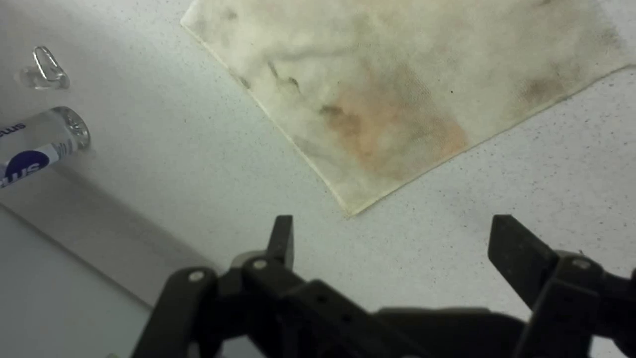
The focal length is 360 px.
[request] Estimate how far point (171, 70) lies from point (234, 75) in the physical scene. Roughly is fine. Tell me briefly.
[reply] About 93 millimetres, straight-line.
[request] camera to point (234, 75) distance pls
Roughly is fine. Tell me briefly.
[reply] Looks like 414 millimetres.
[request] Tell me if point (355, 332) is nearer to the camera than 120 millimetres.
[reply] yep
